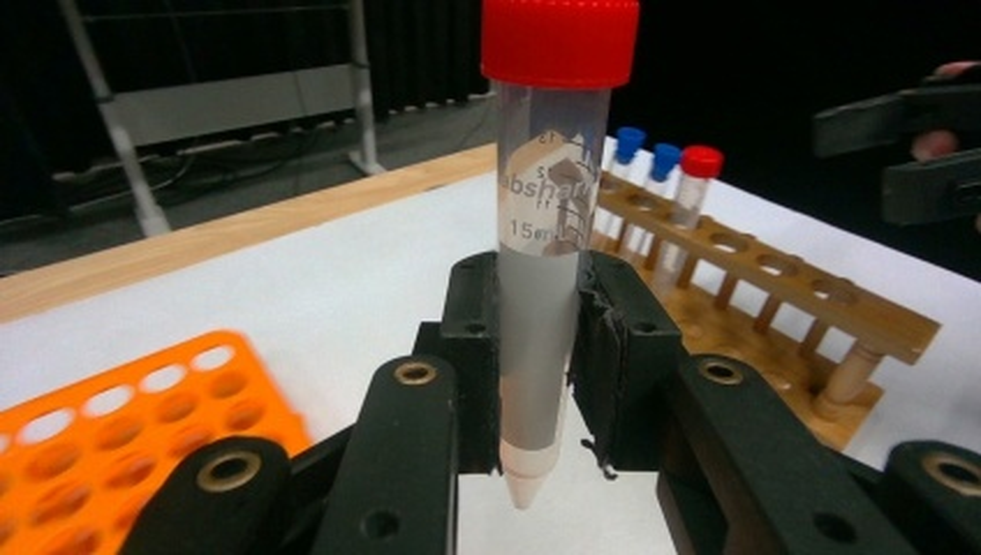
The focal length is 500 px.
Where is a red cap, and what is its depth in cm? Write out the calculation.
Location: (556, 42)
Opposite edges: (482, 45), (632, 45)
Apparent size = 632 - 482 = 150 px
Physical size ≈ 2.0 cm
Depth = focal length × physical size / apparent size = 500 × 2.0 / 150 = 6.7 cm
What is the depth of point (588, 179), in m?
0.076
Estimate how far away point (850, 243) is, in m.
0.467
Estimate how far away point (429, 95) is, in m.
2.513
